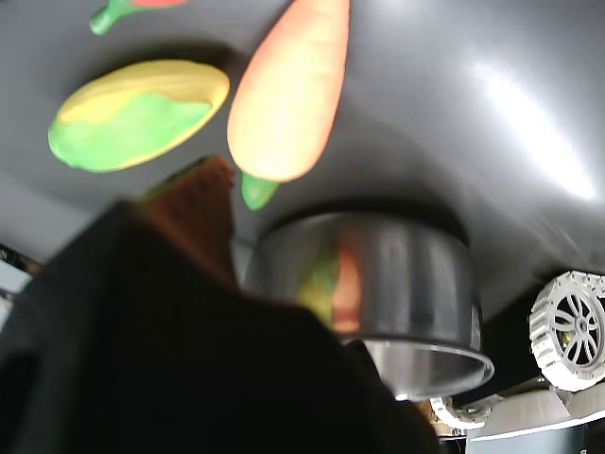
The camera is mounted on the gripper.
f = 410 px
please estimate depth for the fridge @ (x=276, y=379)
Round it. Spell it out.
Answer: Fridge not visible
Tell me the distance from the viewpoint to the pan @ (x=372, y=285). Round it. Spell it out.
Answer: Nine inches
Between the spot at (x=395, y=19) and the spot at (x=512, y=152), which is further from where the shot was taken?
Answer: The spot at (x=512, y=152)
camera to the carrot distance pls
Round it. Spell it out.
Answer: Seven inches
